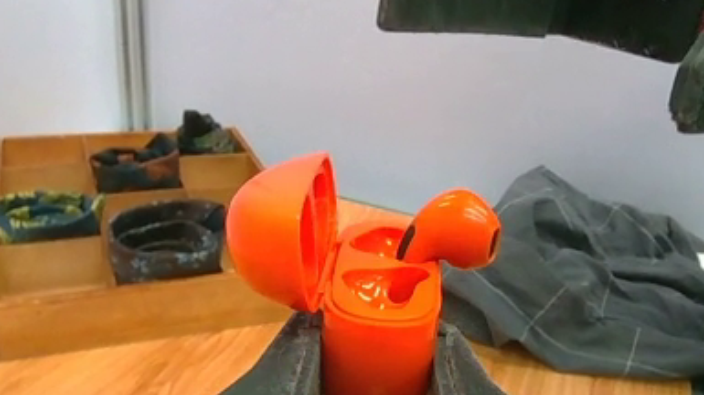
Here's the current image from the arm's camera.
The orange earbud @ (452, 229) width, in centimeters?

That'd be about 1.6 centimeters.

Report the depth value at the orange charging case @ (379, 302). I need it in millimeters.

I'd estimate 121 millimeters.

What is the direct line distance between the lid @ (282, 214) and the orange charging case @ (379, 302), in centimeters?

I get 2.2 centimeters.

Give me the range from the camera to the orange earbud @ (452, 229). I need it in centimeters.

That's 13.0 centimeters.

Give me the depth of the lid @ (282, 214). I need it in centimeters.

It's roughly 12.1 centimeters from the lens.

